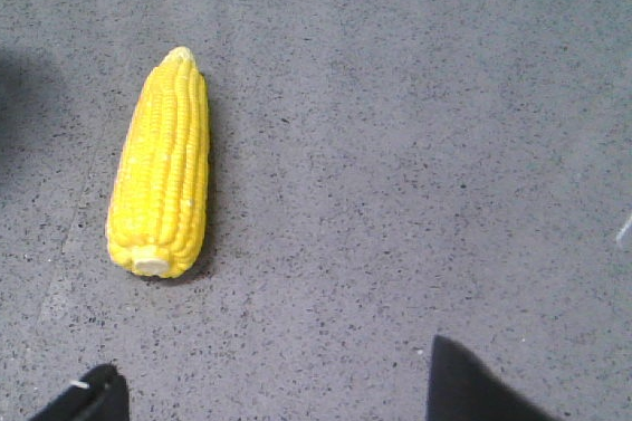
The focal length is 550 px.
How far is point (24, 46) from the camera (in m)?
0.434
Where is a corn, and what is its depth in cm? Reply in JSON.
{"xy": [156, 209], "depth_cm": 28.1}
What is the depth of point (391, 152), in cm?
36.3
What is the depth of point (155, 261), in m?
0.279
